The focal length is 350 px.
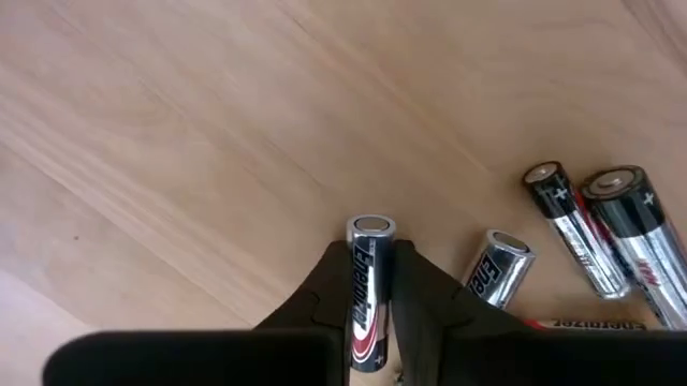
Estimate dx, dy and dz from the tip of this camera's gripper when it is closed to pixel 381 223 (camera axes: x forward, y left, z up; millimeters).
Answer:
(-29, 2, 13)

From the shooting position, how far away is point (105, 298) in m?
0.098

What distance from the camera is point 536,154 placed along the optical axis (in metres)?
0.071

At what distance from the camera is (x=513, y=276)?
0.075m

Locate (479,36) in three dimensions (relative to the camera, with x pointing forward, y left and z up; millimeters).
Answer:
(63, -24, 29)

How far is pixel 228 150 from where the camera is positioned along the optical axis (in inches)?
3.01

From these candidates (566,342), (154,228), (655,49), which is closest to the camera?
(566,342)

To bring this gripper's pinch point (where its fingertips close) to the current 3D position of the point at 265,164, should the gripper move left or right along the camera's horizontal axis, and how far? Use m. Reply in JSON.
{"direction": "left", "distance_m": 0.028}

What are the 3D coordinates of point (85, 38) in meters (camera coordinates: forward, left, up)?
(0.069, 0.053, 0.032)

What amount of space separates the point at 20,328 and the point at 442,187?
0.133m

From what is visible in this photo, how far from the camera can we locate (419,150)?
0.238 feet

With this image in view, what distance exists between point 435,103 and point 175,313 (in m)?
0.089

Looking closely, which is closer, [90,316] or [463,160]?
[463,160]

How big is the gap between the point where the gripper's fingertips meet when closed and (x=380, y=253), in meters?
0.030

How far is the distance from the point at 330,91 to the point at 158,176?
0.045 m

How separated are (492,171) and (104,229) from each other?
0.312 feet

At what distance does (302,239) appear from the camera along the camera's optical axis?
3.32 inches

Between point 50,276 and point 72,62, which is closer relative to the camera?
point 72,62

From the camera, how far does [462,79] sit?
0.217 ft

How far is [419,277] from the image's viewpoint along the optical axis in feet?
0.249

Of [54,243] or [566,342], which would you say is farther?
[54,243]

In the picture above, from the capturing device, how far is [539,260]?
7.8cm

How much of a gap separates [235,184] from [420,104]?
44 mm

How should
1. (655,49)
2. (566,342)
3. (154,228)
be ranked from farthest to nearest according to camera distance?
(154,228) > (655,49) > (566,342)

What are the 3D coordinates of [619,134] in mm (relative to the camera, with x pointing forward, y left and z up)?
(68, -54, 12)

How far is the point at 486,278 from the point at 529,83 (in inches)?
1.65

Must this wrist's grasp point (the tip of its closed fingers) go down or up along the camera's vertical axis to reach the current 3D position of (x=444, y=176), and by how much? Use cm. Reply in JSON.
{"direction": "up", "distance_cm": 2.3}
